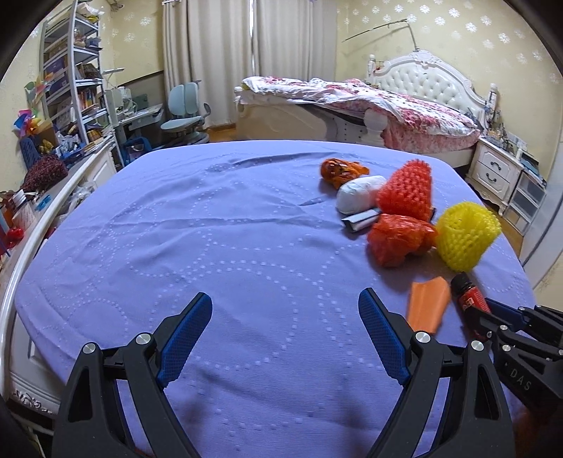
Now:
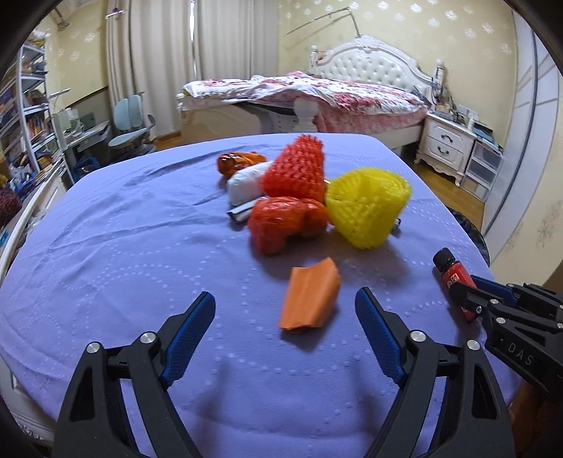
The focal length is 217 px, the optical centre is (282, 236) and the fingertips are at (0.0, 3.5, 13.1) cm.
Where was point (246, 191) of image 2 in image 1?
[360, 201]
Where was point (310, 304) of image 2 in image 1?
[429, 317]
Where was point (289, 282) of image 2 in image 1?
[410, 296]
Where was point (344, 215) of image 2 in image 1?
[454, 241]
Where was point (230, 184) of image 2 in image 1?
[345, 192]
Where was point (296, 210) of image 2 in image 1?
[420, 231]
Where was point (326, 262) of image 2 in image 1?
[439, 281]
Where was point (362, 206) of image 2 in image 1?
[469, 236]
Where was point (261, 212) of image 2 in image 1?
[394, 228]
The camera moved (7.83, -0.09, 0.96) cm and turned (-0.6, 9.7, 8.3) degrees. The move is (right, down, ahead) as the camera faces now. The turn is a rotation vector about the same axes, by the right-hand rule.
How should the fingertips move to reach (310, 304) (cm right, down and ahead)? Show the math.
Same point in image 1: (429, 317)
Lens distortion: too large to triangulate
Depth ~ 13.4 cm
Right of the camera ~ 1.8 cm
Down from the camera ~ 4.4 cm
Offset = (right, down, depth) - fingertips = (1.8, 4.4, 13.4) - (0.0, 3.5, 13.1) = (1.8, 0.9, 0.3) cm
Between the fingers? yes
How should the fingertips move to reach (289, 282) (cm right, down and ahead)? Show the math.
Same point in image 1: (410, 296)
Lens distortion: too large to triangulate
Depth ~ 15.5 cm
Right of the camera = (x - centre x) * depth / focal length = (289 - 282) * 15.5 / 217 = 0.5 cm
Down from the camera = (y - centre y) * depth / focal length = (282 - 236) * 15.5 / 217 = 3.3 cm
Offset = (right, down, depth) - fingertips = (0.5, 3.3, 15.5) - (0.0, 3.5, 13.1) = (0.5, -0.2, 2.4) cm
Between the fingers? no
